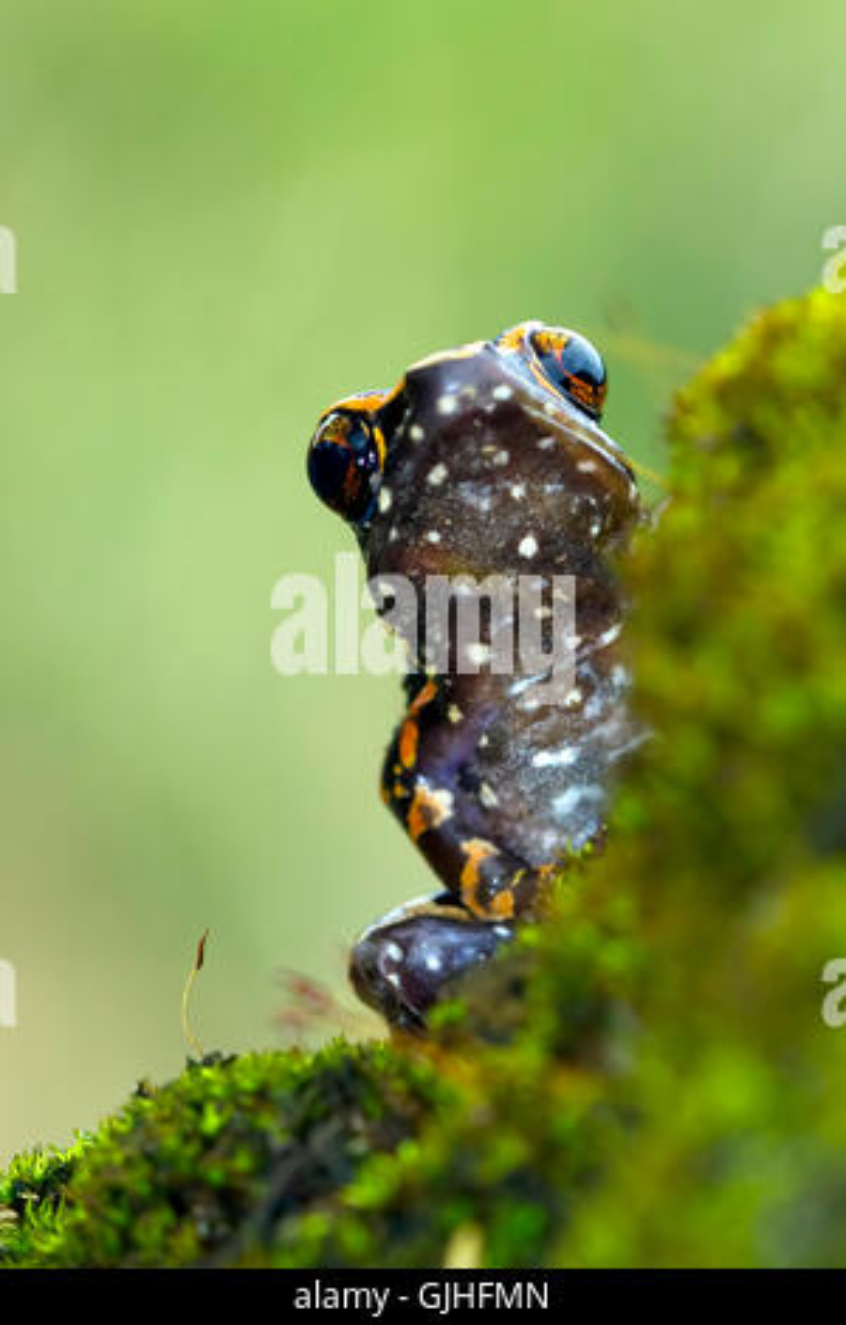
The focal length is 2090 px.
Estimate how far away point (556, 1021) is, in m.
0.072
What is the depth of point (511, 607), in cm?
11.2
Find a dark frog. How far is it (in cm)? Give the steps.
Position in the image: (483, 723)
Edge pixels: (415, 1027), (506, 334)
Span in pixels = √((506 - 415)² + (1027 - 334)²) = 699 px
True span ≈ 3.7 cm
Depth = focal length × true span / span in pixels = 2090 × 3.7 / 699 = 11.1 cm
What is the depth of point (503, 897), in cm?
10.9
